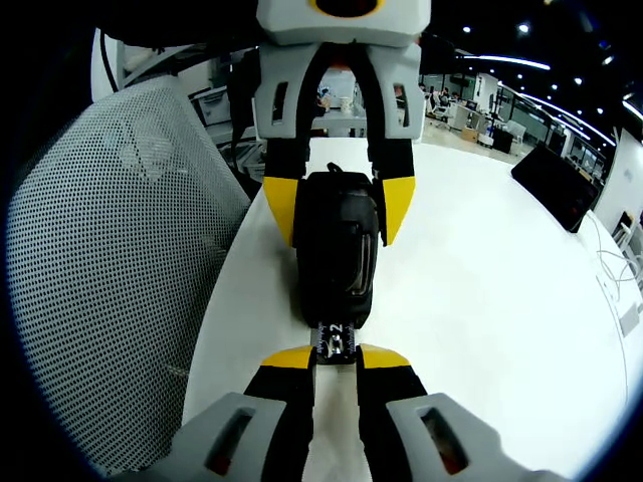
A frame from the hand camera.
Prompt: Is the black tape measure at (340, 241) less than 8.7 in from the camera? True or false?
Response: true

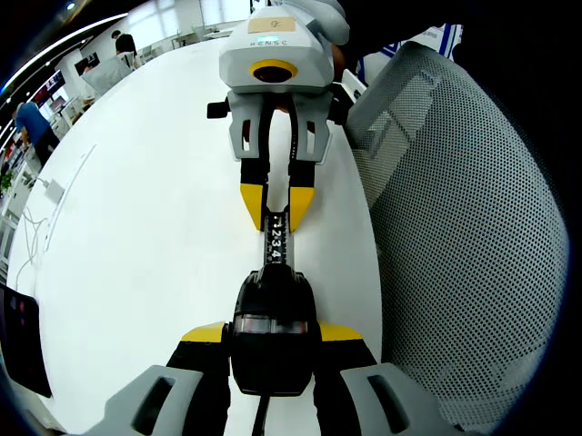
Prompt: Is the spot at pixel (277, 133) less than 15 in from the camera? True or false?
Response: true

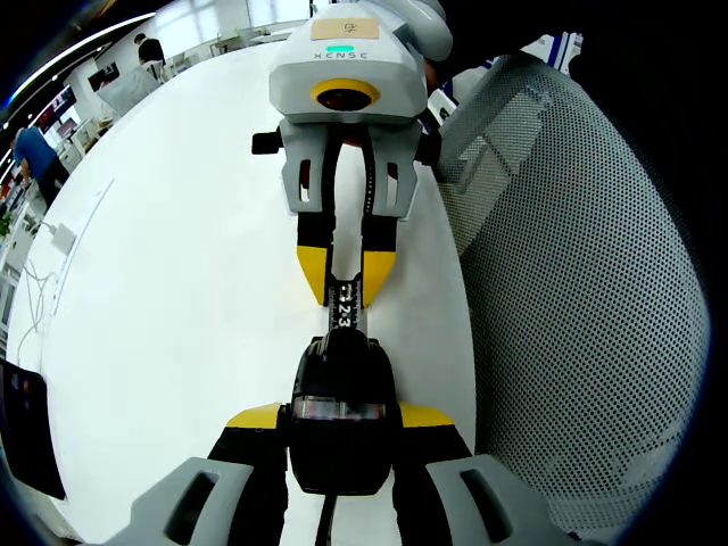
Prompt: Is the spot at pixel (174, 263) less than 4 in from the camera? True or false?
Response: false

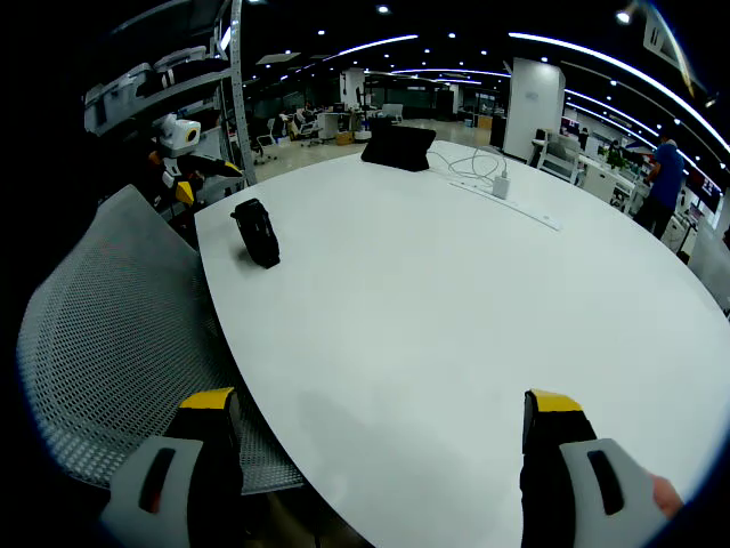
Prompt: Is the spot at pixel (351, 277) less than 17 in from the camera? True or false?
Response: true

